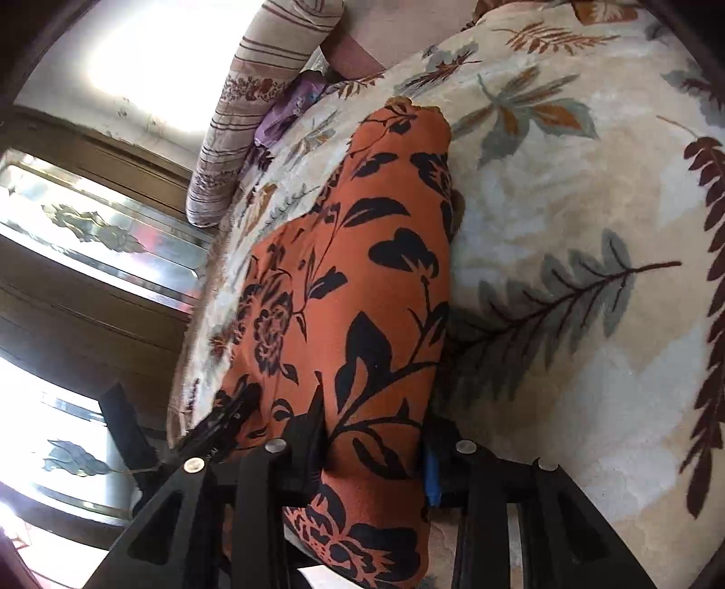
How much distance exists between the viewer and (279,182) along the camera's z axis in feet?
1.53

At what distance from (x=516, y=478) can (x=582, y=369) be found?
6.6 centimetres

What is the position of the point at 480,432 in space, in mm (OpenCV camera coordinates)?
(55, 55, 120)

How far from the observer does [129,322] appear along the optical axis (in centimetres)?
73.7

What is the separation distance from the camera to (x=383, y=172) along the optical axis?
0.393ft

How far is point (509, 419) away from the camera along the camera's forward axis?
0.11 m

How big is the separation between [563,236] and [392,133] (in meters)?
0.11

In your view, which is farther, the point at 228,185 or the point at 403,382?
the point at 228,185

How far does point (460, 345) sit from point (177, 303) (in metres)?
1.11

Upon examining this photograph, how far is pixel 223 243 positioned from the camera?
62.5cm

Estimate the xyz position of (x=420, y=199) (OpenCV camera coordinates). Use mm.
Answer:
(24, -54, 117)

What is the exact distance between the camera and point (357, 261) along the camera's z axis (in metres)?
0.11

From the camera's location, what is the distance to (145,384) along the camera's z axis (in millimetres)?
766

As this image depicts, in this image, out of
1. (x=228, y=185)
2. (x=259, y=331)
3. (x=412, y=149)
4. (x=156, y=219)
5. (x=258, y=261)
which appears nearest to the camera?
(x=412, y=149)

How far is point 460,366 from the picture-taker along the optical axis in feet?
0.46

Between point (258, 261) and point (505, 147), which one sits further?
point (258, 261)

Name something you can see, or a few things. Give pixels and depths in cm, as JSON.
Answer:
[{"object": "garment", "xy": [353, 281], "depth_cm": 10.7}]
